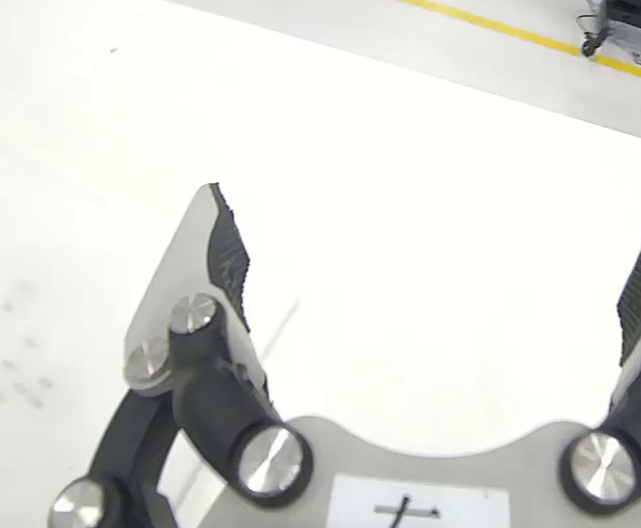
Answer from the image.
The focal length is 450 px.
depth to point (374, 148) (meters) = 0.38
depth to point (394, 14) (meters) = 1.82
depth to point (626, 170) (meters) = 0.39
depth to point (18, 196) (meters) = 0.33
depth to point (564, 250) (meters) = 0.34
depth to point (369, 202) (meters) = 0.35
